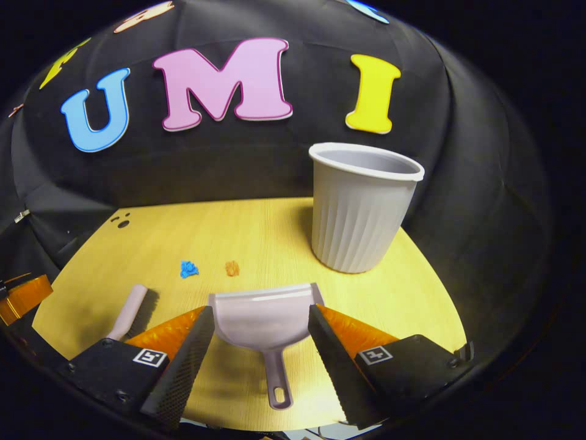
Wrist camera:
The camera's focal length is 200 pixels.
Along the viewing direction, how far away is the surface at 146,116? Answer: 0.370 m
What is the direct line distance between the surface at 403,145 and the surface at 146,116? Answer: 0.844 m
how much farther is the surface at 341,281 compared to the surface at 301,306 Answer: 0.061 m
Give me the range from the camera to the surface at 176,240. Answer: 0.474 m
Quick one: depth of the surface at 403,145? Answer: 0.579 m
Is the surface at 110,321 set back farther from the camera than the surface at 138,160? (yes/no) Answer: no
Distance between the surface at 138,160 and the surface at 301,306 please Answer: 0.665 m
